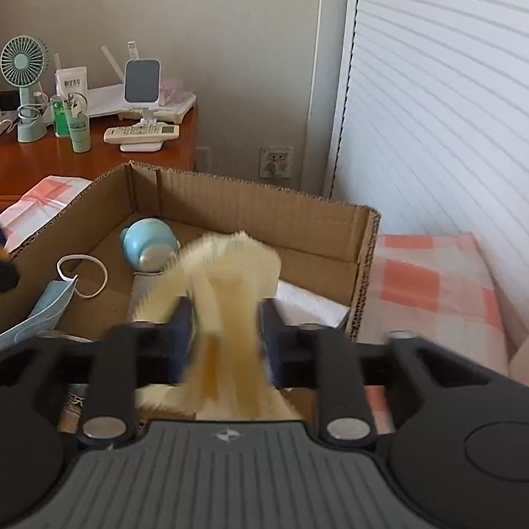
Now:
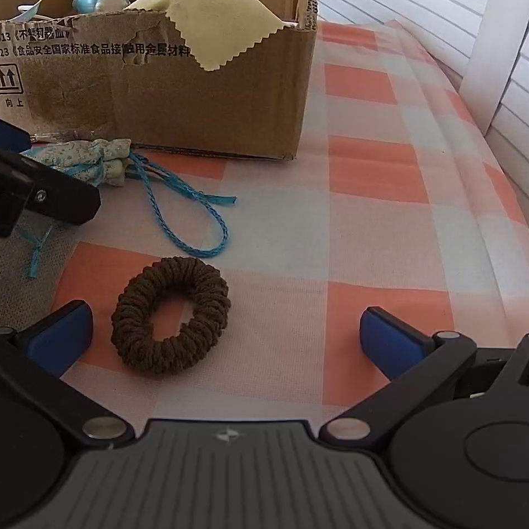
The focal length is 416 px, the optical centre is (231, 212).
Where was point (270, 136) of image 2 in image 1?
hidden
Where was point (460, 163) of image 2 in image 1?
hidden
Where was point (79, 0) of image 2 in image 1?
[126, 238]
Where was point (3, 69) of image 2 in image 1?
hidden
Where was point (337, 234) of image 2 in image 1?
out of view
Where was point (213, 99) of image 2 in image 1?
hidden
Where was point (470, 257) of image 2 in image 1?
out of view
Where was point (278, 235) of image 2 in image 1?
out of view
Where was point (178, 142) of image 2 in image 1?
hidden
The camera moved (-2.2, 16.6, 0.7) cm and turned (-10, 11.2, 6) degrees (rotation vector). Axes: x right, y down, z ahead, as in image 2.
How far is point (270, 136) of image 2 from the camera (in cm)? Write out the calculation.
In image 1: hidden, so can't triangulate
Depth by eye ≈ 20.6 cm
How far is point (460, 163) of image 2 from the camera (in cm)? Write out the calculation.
In image 1: hidden, so can't triangulate
Depth by eye ≈ 23.4 cm
